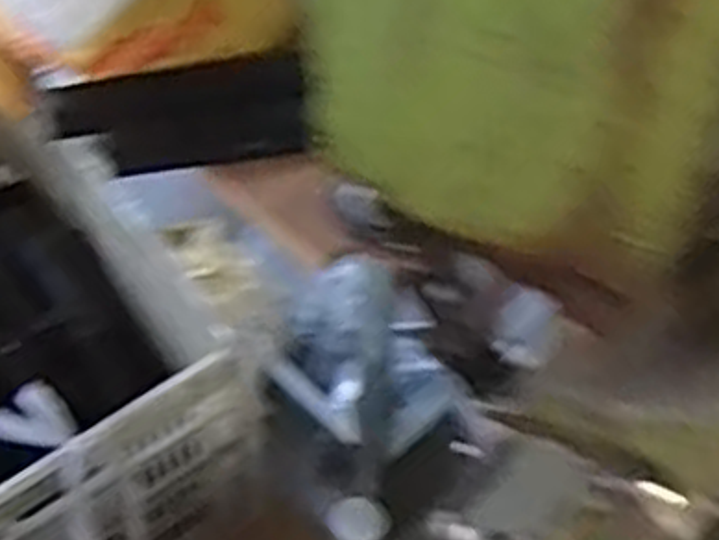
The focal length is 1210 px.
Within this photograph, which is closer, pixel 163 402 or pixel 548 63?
pixel 548 63

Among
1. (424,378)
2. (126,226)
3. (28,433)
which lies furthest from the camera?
(424,378)

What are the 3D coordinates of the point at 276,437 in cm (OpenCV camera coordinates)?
(-10.9, 21.8, 157.3)

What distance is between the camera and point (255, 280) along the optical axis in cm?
164.6

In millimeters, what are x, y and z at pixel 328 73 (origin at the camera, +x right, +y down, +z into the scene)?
(-8, -49, 305)

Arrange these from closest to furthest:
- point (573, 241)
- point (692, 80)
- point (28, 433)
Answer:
point (692, 80)
point (573, 241)
point (28, 433)

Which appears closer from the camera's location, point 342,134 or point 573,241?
point 573,241

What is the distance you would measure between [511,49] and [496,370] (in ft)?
0.608

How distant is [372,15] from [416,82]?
0.060ft

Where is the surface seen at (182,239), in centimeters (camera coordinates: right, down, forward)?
(-25.9, -4.5, 175.6)

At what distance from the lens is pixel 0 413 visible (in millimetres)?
1186

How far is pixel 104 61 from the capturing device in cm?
94.0

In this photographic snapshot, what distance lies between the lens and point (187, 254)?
173.8cm

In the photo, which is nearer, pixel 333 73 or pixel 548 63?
pixel 548 63

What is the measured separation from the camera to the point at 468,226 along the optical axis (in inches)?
12.07

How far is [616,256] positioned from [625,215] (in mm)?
14

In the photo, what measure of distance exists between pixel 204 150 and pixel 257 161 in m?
0.044

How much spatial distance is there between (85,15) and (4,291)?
2.171 feet

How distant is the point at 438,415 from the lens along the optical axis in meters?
1.539

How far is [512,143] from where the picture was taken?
274 mm

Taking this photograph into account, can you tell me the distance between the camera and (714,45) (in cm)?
21.8

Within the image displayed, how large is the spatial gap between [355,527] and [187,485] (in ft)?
0.860

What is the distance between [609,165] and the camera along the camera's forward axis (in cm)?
25.5
